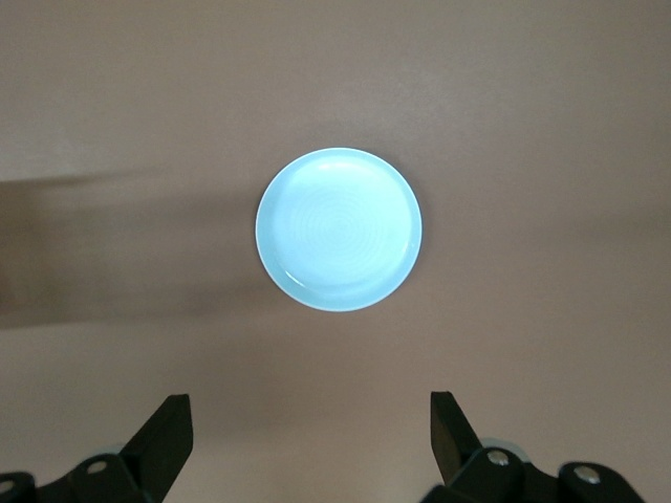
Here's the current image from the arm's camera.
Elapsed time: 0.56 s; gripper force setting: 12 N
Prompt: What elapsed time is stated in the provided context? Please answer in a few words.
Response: 0.56 s

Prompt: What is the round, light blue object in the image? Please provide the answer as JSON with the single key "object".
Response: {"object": "plate"}

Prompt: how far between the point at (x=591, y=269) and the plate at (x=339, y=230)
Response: approx. 0.308 m

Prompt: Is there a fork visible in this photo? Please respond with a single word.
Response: No

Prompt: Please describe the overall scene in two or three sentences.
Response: A round, light blue plate rests alone on a plain, brownish-beige surface. Two black gripper fingers extend into view from the lower left and lower right corners. A soft, dark shadow or reflection spreads across the surface on the left side.

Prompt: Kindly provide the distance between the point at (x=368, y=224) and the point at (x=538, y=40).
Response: approx. 0.266 m

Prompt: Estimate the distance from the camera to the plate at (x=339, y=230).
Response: approx. 0.469 m

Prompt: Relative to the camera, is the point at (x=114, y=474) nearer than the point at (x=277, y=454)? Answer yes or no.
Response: yes

